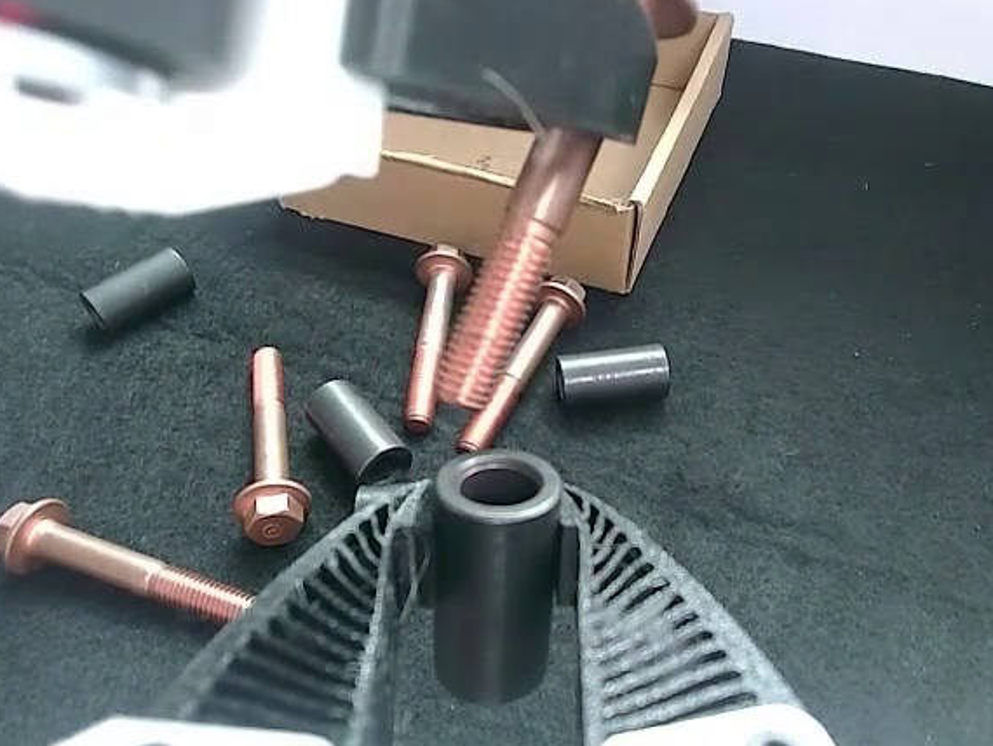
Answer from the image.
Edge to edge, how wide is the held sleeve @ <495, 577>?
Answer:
19 millimetres
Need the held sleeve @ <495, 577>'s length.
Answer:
42 millimetres
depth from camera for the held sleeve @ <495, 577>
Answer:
115 millimetres
